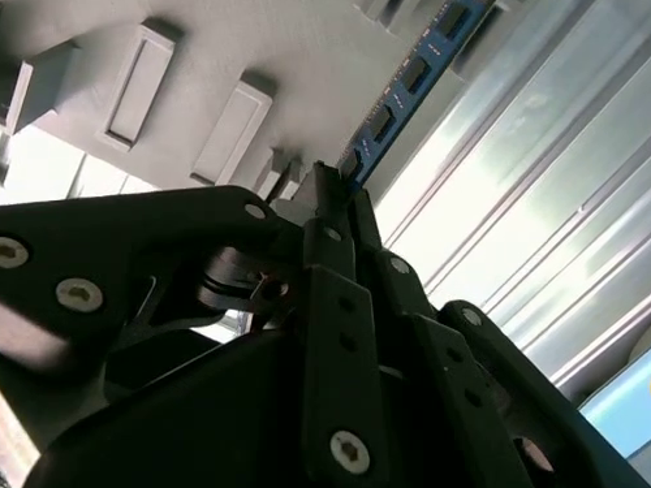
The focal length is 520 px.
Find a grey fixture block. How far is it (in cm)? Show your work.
Position in the image: (139, 76)
Edges: (118, 77), (155, 92)
Size in pixels = sqrt((155 - 118)^2 + (92 - 77)^2) = 40 px
Physical size ≈ 1.7 cm
Distance = focal length * physical size / size in pixels = 520 * 1.7 / 40 = 22.1 cm
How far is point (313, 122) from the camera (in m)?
0.245
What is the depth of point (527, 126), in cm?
25.0
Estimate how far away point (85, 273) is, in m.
0.079
